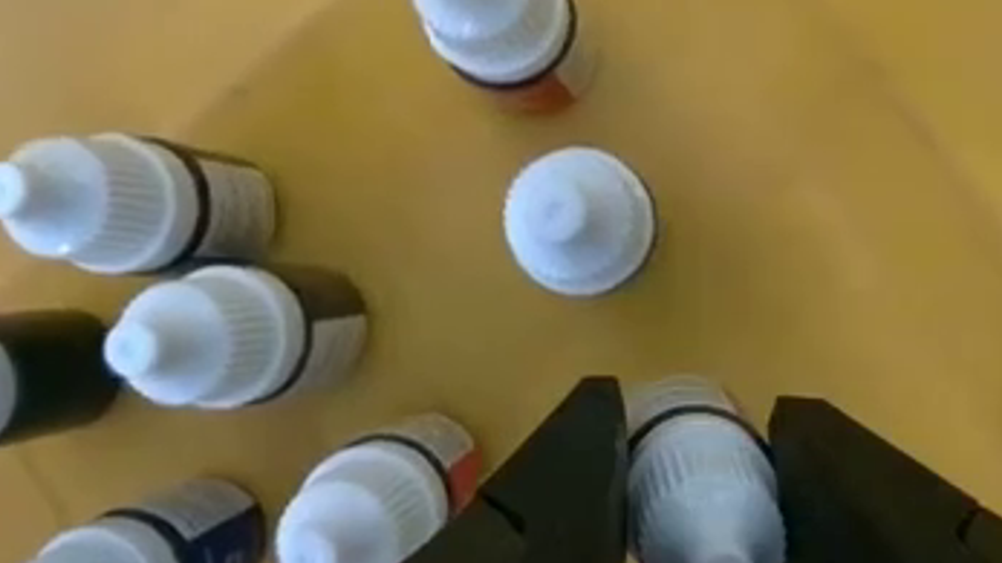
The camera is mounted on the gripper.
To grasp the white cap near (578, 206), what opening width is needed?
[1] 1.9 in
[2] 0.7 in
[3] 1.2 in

2

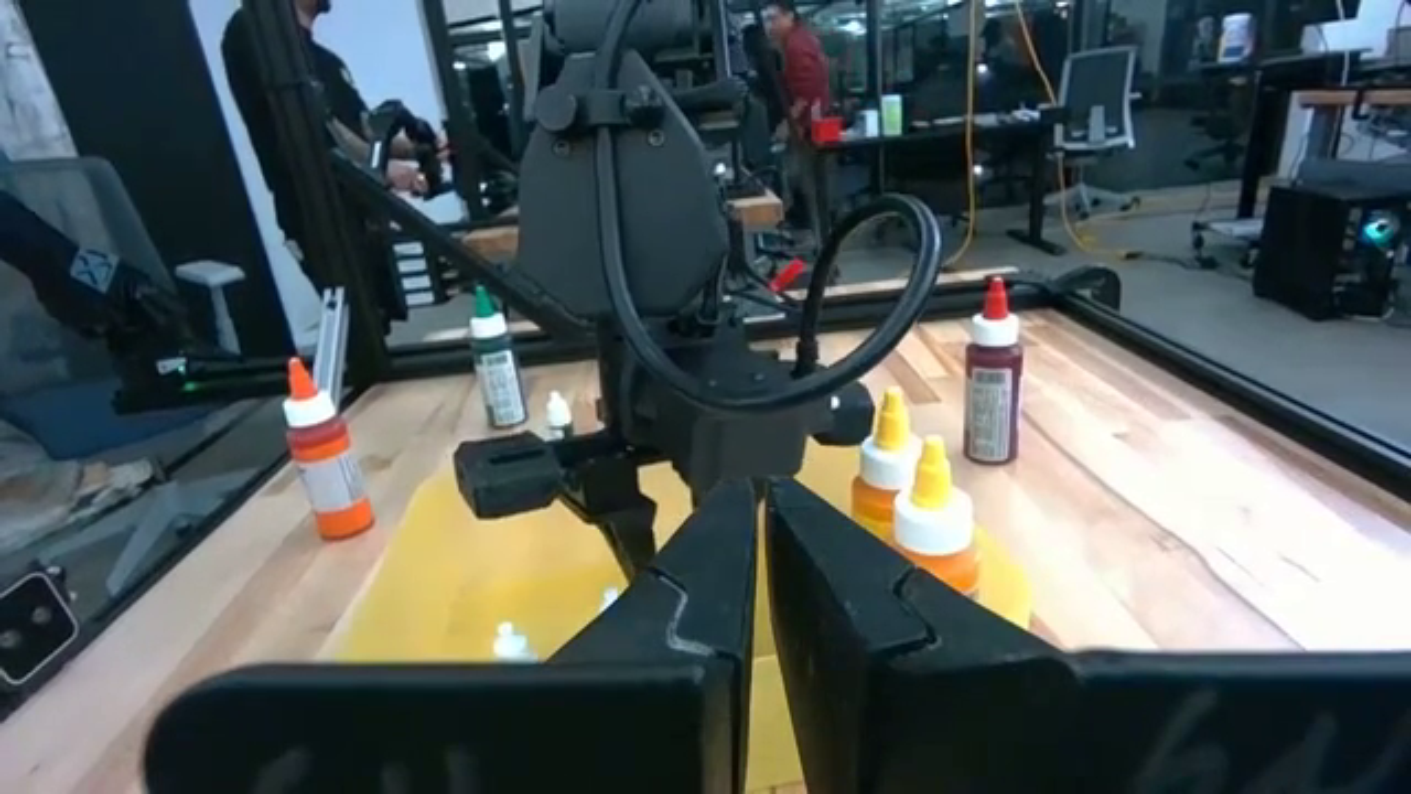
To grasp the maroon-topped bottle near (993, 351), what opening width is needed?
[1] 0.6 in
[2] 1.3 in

2

